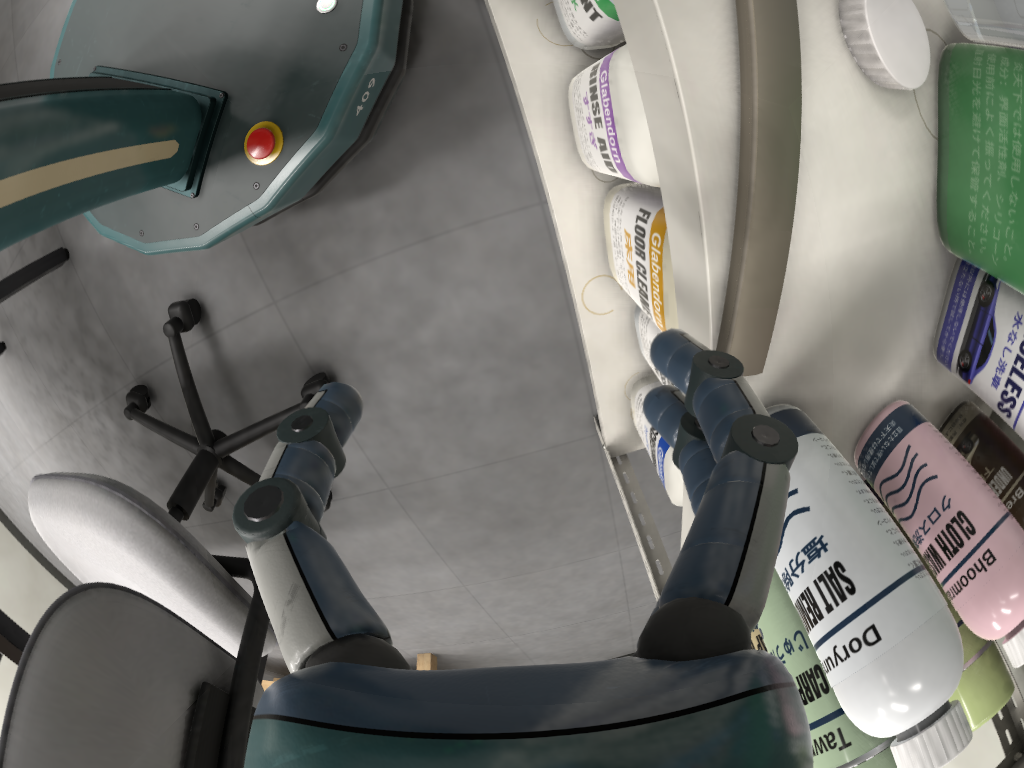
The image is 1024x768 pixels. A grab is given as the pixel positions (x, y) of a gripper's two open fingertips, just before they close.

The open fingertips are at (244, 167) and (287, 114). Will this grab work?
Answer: No

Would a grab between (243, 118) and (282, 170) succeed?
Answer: Yes

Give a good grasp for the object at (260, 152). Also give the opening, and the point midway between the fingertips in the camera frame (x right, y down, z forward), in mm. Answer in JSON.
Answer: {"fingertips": [[261, 170], [263, 116]], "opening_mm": 58, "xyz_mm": [-253, -244, 311]}

